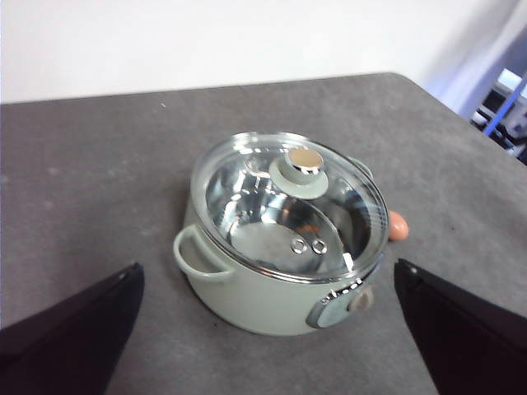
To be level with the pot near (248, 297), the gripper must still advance 21cm.
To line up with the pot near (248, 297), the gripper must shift left.
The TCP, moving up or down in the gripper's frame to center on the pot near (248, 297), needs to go 16cm down.
